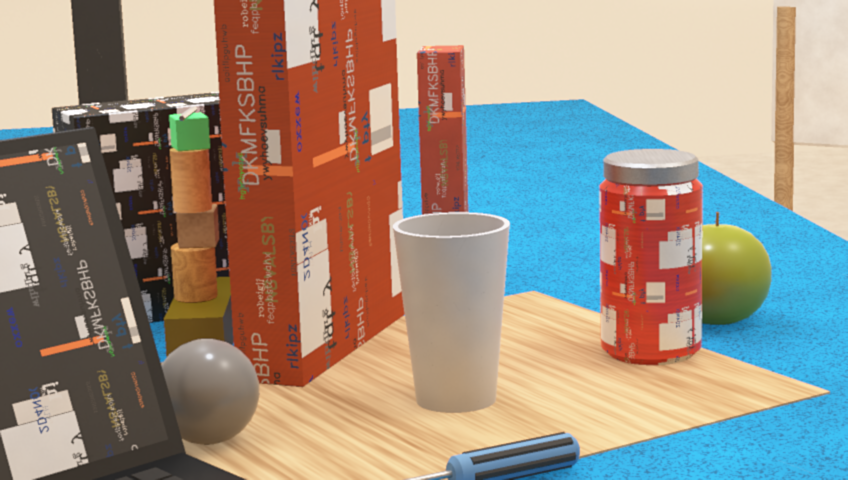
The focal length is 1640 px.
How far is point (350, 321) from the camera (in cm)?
114.8
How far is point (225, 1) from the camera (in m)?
1.04
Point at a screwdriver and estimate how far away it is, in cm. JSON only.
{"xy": [512, 459], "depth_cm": 89.6}
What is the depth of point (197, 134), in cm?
114.5
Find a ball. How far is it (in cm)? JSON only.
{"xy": [211, 390], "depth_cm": 94.5}
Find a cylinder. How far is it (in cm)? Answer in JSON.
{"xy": [194, 274], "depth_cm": 115.9}
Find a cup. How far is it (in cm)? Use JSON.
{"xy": [453, 306], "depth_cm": 99.8}
